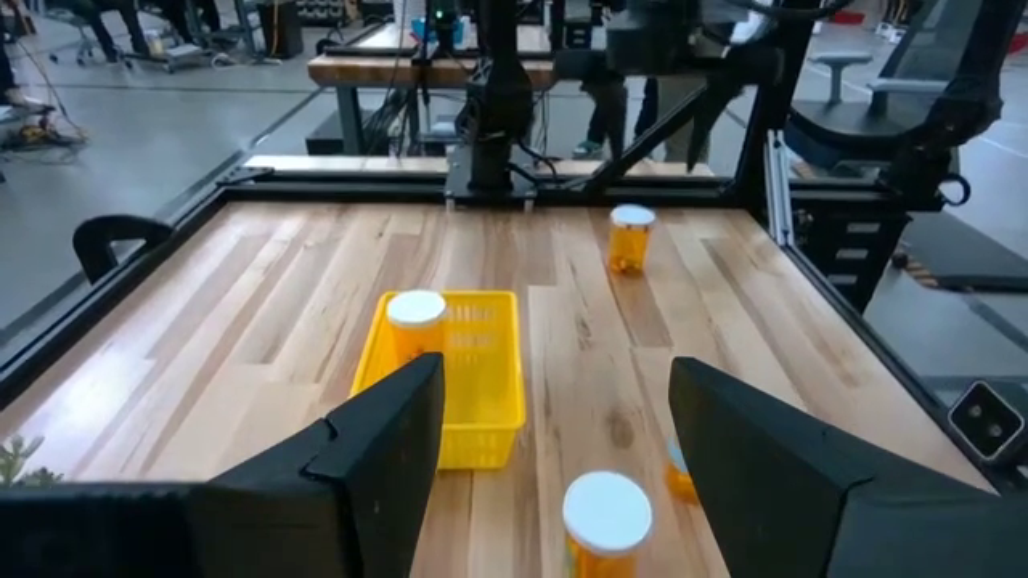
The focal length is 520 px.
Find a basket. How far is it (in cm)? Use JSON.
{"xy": [468, 400], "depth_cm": 41.4}
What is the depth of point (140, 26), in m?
4.709
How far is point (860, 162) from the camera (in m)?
1.884
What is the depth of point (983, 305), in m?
2.108
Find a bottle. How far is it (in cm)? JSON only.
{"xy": [632, 238], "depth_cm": 56.5}
